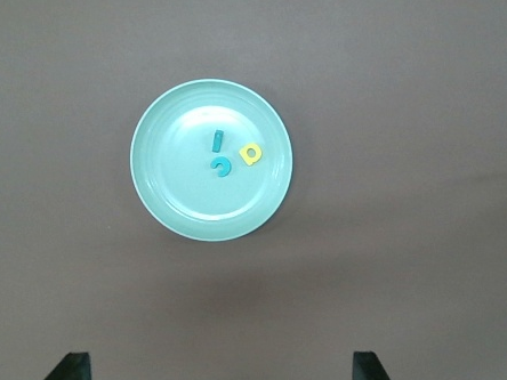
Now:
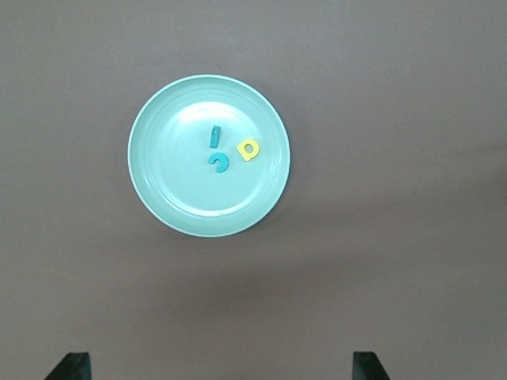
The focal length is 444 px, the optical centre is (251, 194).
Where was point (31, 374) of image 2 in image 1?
[31, 378]
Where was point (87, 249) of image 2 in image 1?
[89, 252]
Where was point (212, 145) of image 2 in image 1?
[215, 149]
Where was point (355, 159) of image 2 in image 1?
[357, 163]
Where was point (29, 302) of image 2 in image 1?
[30, 306]
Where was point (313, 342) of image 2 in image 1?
[314, 347]
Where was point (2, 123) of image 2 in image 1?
[5, 126]
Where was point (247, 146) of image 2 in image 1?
[249, 151]
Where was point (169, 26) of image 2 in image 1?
[172, 31]
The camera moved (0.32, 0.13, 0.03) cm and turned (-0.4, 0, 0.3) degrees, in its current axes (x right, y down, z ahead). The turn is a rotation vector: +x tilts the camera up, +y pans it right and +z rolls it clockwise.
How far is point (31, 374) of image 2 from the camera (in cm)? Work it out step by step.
In image 1: (31, 378)
Lens distortion: small
Corrected for the turn = (31, 378) rotated by (0.4, 0, -0.3) degrees = (33, 376)
Parallax in x = 33 − 31 = 2 px, too small to triangulate
Depth ≈ 61.2 cm
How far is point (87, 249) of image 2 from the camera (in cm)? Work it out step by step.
In image 1: (89, 252)
Lens distortion: small
Corrected for the turn = (89, 252) rotated by (0.4, 0, -0.3) degrees = (89, 250)
Parallax in x = 89 − 87 = 2 px, too small to triangulate
Depth ≈ 58.3 cm
